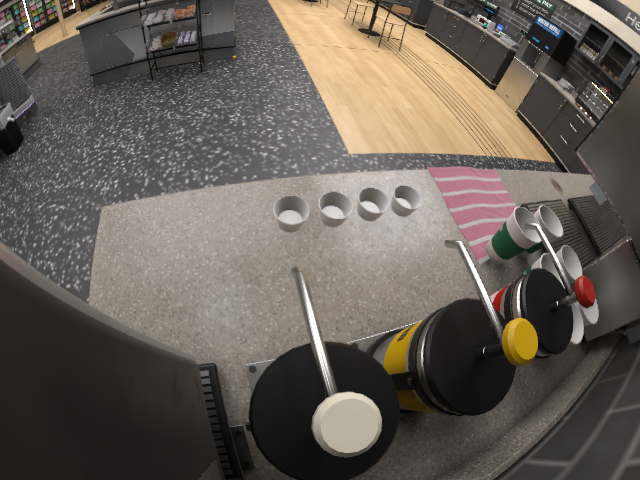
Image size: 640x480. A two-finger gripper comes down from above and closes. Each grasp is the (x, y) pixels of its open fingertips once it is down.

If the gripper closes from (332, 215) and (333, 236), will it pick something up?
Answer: Yes

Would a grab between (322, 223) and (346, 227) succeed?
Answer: No

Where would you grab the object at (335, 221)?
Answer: [[328, 235], [330, 215]]

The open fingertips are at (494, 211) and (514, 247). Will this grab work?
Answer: No

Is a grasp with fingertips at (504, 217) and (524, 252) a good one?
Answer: Yes

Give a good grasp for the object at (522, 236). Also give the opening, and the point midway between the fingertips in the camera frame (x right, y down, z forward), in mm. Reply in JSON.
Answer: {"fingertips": [[502, 221], [528, 252]], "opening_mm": 90, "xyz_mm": [421, -6, 486]}

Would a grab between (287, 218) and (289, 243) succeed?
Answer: Yes

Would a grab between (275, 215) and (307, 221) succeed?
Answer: No

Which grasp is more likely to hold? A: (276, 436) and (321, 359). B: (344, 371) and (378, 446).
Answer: B

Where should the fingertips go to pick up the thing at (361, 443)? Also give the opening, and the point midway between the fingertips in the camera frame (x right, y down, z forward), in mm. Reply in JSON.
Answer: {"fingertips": [[314, 457], [361, 382]], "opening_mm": 66, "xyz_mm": [13, 126, 164]}

